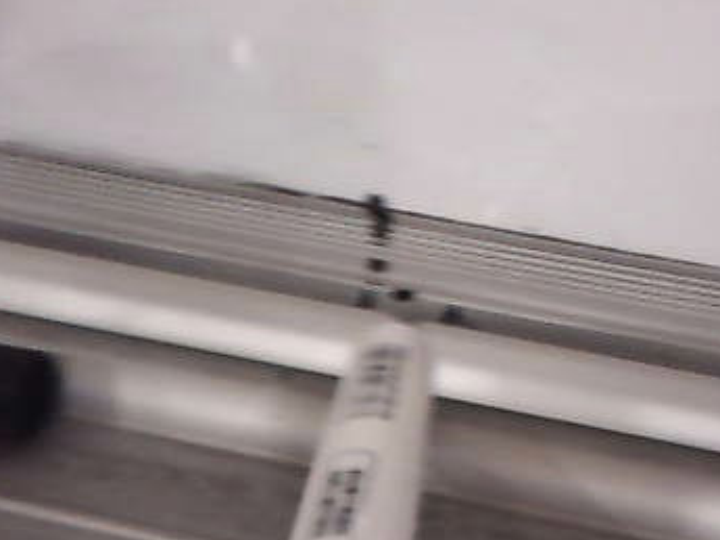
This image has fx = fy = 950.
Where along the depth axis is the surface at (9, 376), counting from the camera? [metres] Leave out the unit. 0.159
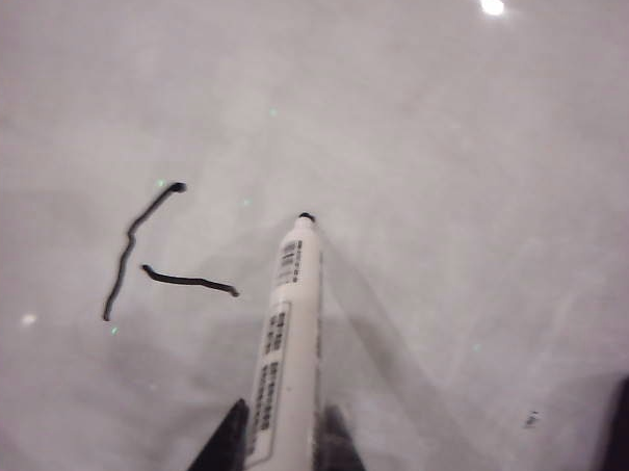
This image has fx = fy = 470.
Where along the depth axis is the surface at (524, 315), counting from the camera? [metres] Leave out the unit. 0.172
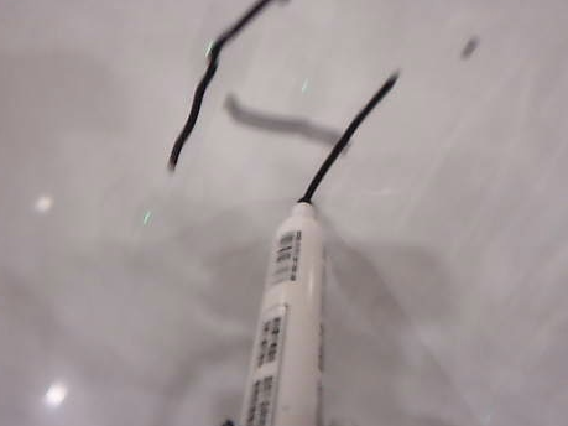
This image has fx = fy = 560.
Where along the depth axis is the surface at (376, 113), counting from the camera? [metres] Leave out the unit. 0.164
